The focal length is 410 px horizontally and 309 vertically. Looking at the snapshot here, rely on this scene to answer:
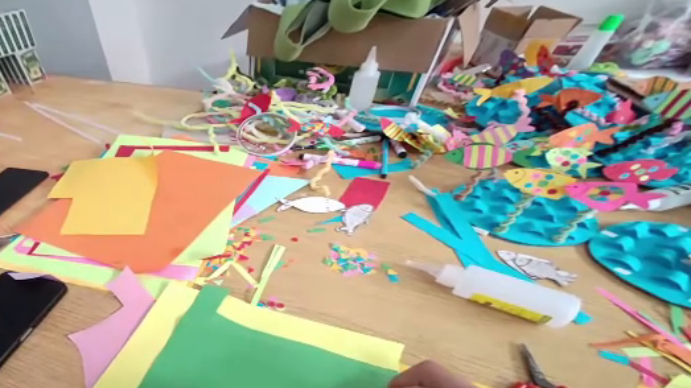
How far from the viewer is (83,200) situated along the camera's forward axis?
1.496 feet

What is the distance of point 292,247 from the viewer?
456 mm

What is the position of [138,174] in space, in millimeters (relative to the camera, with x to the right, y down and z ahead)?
(-270, -40, 512)

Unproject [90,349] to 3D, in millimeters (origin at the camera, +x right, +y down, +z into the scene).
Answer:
(-213, 177, 295)

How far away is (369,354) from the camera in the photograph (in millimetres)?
352

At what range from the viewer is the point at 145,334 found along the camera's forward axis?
12.59 inches

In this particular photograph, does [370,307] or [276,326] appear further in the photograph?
[370,307]

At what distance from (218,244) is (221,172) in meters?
0.166

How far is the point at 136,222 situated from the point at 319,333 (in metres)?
0.262

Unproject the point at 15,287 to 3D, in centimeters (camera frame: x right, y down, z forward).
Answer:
(-32.3, 12.0, 32.9)

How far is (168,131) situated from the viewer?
65.6cm

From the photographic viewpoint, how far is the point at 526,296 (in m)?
0.414

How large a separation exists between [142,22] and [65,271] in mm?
1276

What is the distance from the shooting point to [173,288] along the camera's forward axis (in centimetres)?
37.0

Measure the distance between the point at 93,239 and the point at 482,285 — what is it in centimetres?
39.8

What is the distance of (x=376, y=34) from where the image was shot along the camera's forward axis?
702mm

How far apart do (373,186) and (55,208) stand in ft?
1.357

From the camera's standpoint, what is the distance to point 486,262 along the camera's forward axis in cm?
49.1

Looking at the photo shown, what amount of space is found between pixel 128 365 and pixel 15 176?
0.425 metres
